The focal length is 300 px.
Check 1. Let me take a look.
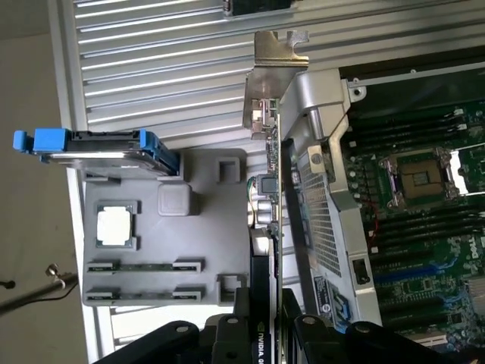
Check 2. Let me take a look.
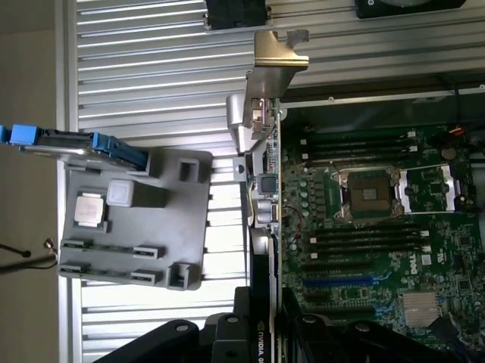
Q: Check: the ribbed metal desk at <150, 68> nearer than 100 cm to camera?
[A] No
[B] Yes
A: [B] Yes
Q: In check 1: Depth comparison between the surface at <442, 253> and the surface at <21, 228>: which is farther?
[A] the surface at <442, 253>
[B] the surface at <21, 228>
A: [B] the surface at <21, 228>
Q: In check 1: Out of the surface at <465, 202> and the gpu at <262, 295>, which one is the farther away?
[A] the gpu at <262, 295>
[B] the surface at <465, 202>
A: [B] the surface at <465, 202>
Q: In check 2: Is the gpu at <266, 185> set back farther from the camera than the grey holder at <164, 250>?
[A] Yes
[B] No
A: [B] No
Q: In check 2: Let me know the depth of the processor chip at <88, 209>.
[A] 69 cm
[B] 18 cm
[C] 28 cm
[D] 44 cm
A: [D] 44 cm
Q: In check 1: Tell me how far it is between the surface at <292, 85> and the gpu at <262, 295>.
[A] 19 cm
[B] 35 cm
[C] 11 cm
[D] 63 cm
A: [A] 19 cm
